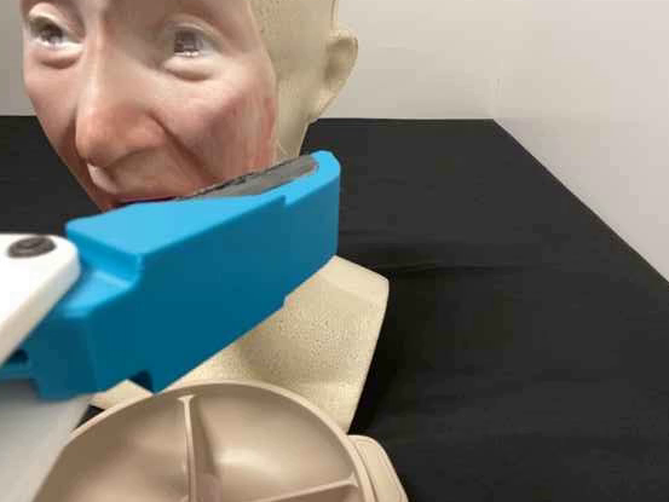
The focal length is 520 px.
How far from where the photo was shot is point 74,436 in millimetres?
292

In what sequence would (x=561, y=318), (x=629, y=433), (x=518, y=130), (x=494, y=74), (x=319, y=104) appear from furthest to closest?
(x=494, y=74) > (x=518, y=130) > (x=561, y=318) > (x=629, y=433) > (x=319, y=104)

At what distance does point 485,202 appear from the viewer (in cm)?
64.4

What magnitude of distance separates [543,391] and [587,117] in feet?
1.325

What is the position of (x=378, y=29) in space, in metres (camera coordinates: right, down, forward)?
(0.075, -0.382, 0.894)

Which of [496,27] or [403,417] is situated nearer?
[403,417]

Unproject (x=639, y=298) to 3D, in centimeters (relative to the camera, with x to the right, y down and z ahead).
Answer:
(27.8, 4.3, 47.3)

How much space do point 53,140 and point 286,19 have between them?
116 millimetres

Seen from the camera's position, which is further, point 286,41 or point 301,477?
point 301,477

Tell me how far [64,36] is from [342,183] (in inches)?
19.71

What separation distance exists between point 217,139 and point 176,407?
177 millimetres

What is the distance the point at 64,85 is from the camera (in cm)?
21.8

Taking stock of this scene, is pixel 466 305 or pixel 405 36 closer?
pixel 466 305

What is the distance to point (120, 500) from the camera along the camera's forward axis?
0.972ft

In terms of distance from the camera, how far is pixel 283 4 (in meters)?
0.235

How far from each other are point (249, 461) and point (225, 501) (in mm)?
25

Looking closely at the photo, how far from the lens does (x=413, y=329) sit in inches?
17.21

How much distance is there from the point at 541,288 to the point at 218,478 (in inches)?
13.00

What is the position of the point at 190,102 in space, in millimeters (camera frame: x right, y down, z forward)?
(-58, -61, 213)

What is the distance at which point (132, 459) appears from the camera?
0.306 meters

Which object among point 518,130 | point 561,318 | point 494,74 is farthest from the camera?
point 494,74

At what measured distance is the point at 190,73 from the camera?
212 millimetres

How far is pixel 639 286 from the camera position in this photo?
48.8cm
